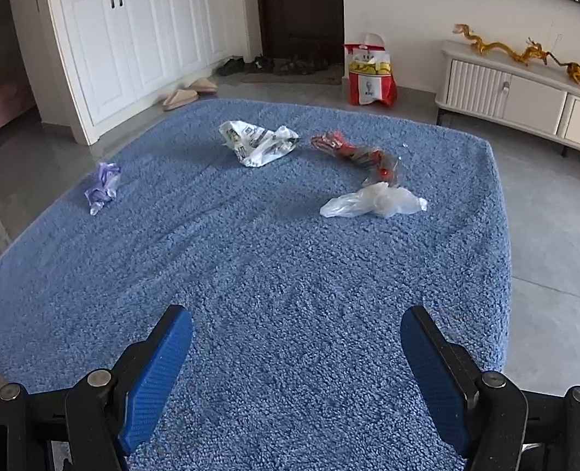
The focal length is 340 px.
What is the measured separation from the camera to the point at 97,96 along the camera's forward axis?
163.1 cm

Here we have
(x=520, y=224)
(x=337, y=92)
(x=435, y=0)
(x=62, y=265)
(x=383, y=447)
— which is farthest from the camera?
(x=337, y=92)

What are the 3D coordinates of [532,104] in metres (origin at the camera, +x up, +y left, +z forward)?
(0.579, -1.092, 1.141)

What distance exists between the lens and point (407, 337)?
10.5 centimetres

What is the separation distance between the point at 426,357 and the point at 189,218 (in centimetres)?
32.9

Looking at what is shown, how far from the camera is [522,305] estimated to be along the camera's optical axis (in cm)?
73.9

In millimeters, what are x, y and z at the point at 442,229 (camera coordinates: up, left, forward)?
(5, -160, 329)

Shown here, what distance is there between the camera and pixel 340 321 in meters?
0.265

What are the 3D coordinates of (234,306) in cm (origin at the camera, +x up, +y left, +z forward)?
(-6.2, 4.8, 28.4)

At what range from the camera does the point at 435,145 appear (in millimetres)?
452

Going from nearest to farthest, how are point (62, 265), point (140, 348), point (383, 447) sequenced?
point (140, 348), point (383, 447), point (62, 265)

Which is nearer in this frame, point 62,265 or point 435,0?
point 62,265

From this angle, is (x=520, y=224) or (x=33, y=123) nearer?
(x=520, y=224)

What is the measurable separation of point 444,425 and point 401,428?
0.153 metres

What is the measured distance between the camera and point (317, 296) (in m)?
0.286

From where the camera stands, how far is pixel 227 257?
32.8 cm

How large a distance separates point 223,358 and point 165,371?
0.168 metres

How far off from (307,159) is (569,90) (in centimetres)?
142.2

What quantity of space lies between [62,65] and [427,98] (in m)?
2.027

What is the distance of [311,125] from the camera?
518 mm

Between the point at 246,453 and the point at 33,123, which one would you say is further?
the point at 33,123

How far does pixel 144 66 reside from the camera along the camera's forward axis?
183.9cm

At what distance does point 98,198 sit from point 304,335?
32.6 cm
